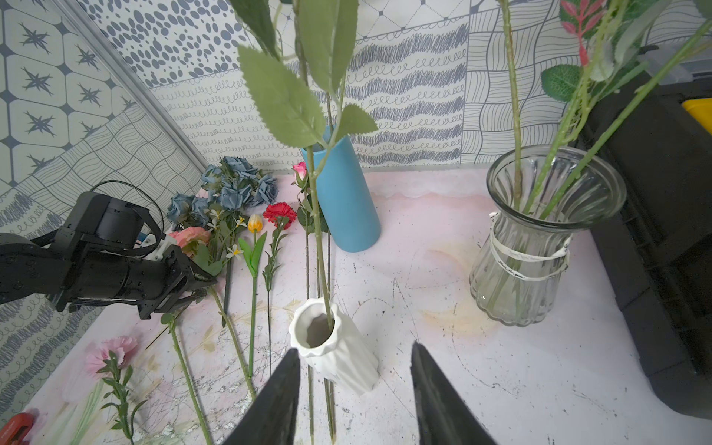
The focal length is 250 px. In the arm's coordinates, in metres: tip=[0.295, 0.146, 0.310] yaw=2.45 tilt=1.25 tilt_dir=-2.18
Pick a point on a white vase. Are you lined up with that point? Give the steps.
White vase: pixel (342, 357)
Going straight down, the gripper lands at: (415, 443)
Gap right in the picture ≈ -0.051 m
Gap up in the picture ≈ 0.049 m
Picture right, in the arm's axes = (cos(yaw), sin(yaw)) = (cos(2.45), sin(2.45)) = (-0.770, 0.638)
Picture up, in the arm's axes = (-sin(yaw), cos(yaw)) = (-0.638, -0.770)
Move = gap right × picture right + gap up × picture up = -0.051 × (-0.770, 0.638) + 0.049 × (-0.638, -0.770) = (0.008, -0.070) m
New position = tip + move = (0.295, 0.146) + (0.008, -0.070) = (0.303, 0.076) m
Distance to move = √(0.008² + (-0.070)²) = 0.070 m
Lined up (within 0.02 m)? 0.070 ≥ 0.02, so no
